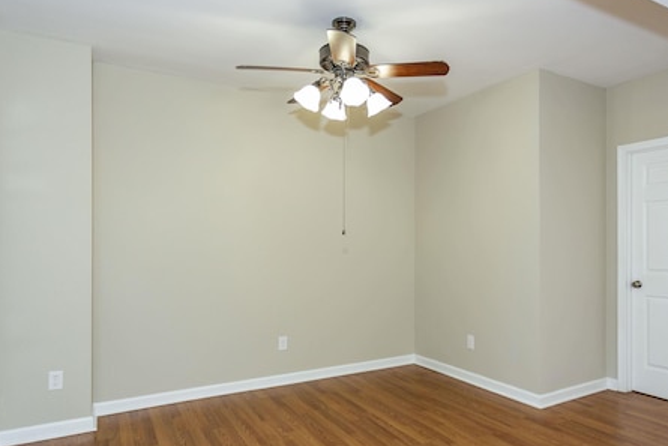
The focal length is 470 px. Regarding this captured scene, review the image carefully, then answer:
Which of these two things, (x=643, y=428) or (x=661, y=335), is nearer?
(x=643, y=428)

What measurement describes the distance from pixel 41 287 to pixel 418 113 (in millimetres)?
3701

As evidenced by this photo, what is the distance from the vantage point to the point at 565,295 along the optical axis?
12.4 ft

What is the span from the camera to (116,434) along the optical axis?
3.37 metres

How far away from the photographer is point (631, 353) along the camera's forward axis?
3.86 meters

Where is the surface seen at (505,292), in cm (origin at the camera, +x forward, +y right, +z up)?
(400, 151, -61)

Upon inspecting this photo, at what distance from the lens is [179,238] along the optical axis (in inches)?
162

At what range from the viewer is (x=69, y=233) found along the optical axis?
3414mm

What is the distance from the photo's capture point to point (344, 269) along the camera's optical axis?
4802 millimetres

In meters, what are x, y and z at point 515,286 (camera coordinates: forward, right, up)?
(3.89, 1.56, -0.54)

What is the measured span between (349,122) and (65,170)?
255 cm

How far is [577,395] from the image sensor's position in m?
3.77

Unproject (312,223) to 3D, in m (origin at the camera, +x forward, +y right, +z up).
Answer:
(4.66, -0.19, -0.01)

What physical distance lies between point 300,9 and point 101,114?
1.92m

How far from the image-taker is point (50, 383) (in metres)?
3.33

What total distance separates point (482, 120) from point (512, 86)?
42cm

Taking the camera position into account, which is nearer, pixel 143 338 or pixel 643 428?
pixel 643 428

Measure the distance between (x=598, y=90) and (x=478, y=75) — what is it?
3.76 feet

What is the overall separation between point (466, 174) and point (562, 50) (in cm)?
143

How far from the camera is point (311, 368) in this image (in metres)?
4.57
